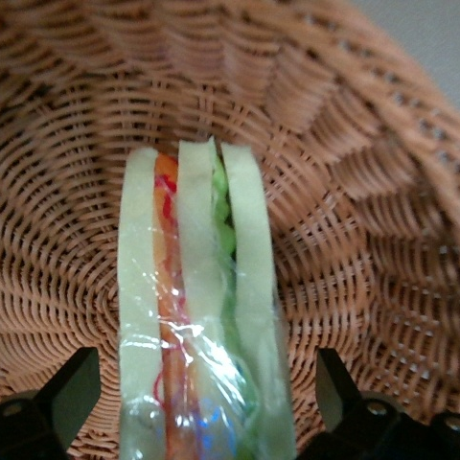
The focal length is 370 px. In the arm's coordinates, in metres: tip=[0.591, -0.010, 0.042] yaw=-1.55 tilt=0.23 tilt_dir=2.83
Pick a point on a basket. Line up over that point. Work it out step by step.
Basket: at (396, 275)
Spot straight below the gripper: (217, 321)
Offset right in the image ≈ 0.079 m
Offset up in the image ≈ 0.033 m
Image right, in the arm's axes = (cos(yaw), sin(yaw)) = (cos(-1.55), sin(-1.55)) = (0.021, -1.000)
Image up, in the arm's axes = (-sin(yaw), cos(yaw)) = (1.000, 0.021)
Move = offset right × image right + offset up × image up = 0.079 × (0.021, -1.000) + 0.033 × (1.000, 0.021) = (0.035, -0.078) m
New position = tip + move = (0.591, -0.010) + (0.035, -0.078) = (0.626, -0.088) m
Length of the move = √(0.035² + (-0.078)²) = 0.085 m
Already lined up (within 0.02 m)? 0.085 ≥ 0.02, so no
